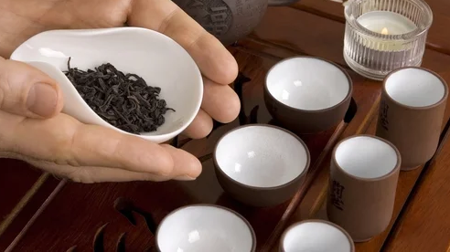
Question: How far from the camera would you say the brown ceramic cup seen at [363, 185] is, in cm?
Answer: 61.5

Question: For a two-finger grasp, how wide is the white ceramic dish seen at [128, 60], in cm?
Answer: 5.4

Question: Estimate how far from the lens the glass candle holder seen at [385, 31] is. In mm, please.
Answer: 735

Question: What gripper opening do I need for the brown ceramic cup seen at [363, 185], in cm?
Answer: 3.2

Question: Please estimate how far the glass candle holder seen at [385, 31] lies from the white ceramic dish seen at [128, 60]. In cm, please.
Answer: 14.6

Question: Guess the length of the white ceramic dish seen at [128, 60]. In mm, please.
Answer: 98

